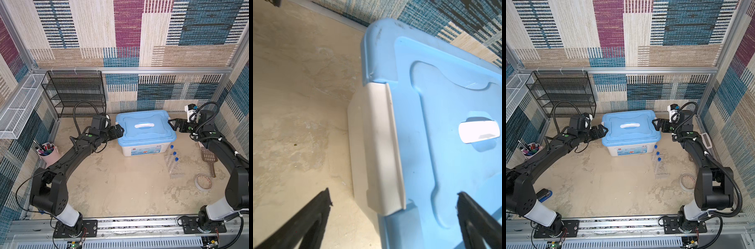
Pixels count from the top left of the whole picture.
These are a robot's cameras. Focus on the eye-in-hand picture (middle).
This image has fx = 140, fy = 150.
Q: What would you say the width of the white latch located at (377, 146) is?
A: 1.1 inches.
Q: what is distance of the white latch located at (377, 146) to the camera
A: 4.1 inches.
